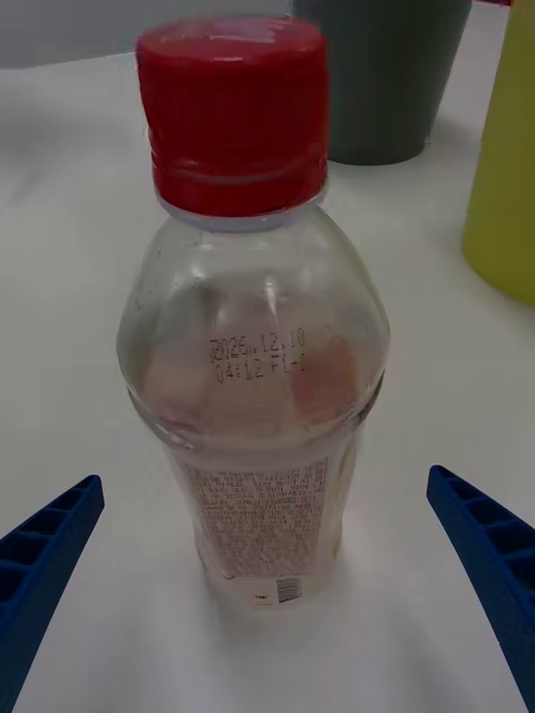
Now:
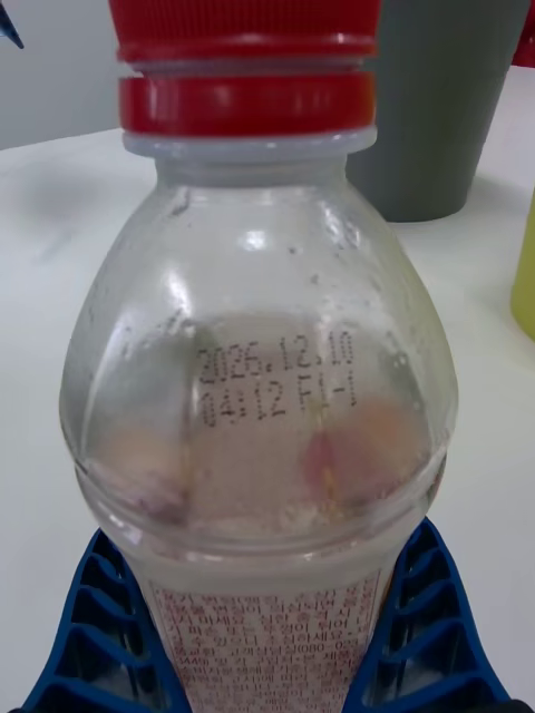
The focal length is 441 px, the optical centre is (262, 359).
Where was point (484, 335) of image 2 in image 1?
[437, 271]
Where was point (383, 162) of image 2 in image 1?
[349, 104]
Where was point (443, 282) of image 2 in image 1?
[402, 223]
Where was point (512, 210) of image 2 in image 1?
[468, 152]
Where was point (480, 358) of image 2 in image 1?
[433, 291]
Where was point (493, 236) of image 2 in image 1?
[450, 179]
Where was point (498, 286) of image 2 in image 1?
[452, 227]
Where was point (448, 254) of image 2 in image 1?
[408, 196]
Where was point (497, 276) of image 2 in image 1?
[451, 217]
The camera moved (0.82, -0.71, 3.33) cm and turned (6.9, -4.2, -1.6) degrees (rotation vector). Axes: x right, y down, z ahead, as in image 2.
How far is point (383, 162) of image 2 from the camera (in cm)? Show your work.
Same point in image 1: (349, 104)
Lens distortion: small
With the camera's turn undone = (349, 104) rotated by (-6.9, 4.2, 1.6) degrees = (383, 170)
Shift in y = 170 - 162 = 8 px, too small to triangulate
Depth: about 41.9 cm
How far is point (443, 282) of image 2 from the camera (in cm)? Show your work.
Same point in image 1: (402, 223)
Lens distortion: small
With the camera's turn undone = (402, 223) rotated by (-6.9, 4.2, 1.6) degrees = (437, 281)
Shift in x = 437 - 443 = -6 px, too small to triangulate
Depth: about 37.1 cm
